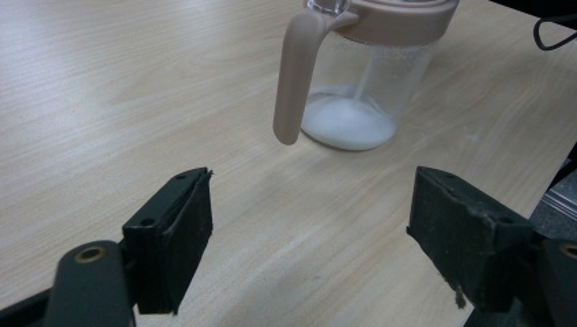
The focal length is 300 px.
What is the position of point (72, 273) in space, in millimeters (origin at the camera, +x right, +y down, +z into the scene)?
(-43, 22, 58)

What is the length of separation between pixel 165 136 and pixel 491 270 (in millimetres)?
185

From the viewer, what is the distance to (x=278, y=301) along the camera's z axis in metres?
0.133

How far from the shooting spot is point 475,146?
216 mm

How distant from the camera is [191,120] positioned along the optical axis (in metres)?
0.207

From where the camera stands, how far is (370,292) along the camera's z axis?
5.48 inches

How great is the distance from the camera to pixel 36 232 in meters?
0.143

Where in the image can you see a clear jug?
(364, 75)

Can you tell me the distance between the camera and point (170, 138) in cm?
19.4

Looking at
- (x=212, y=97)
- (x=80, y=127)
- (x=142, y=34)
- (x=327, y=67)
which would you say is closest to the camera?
(x=327, y=67)

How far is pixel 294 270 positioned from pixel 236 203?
0.161 ft

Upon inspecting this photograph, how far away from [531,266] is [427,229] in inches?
1.08

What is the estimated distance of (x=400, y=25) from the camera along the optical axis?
13.2cm

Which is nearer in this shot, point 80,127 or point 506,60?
point 80,127

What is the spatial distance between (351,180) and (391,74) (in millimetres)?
66

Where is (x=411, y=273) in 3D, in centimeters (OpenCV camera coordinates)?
(6.2, 5.5, 14.7)

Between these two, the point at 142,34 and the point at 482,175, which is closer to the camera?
the point at 482,175

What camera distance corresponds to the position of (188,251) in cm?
7.9
